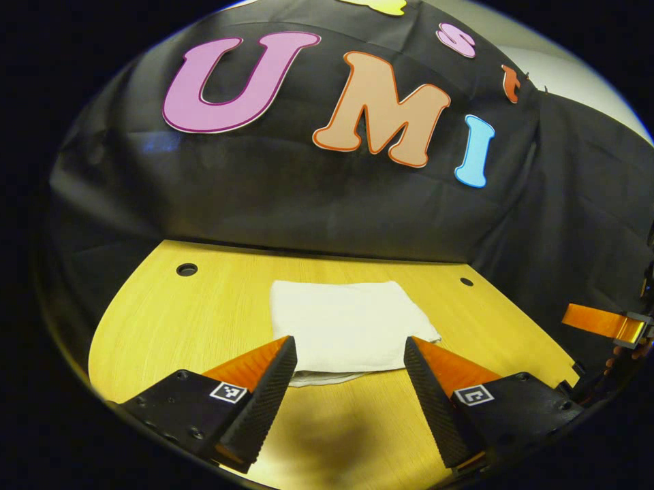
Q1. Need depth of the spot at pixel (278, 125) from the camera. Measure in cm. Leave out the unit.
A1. 37.0

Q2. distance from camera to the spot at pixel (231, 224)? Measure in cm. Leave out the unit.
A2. 48.3

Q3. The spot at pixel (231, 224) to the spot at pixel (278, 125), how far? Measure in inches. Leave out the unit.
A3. 10.7

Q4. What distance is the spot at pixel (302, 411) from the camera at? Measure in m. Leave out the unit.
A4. 0.206

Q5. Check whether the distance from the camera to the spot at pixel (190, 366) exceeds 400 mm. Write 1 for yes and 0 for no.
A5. 0

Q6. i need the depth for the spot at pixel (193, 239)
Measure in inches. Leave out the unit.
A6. 20.1

